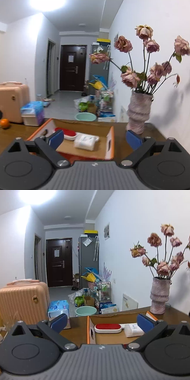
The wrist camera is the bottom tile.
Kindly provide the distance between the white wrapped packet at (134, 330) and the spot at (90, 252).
2.83 m
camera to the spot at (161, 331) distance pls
0.07 m
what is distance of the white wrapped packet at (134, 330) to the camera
0.43 m
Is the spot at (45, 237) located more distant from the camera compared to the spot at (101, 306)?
yes
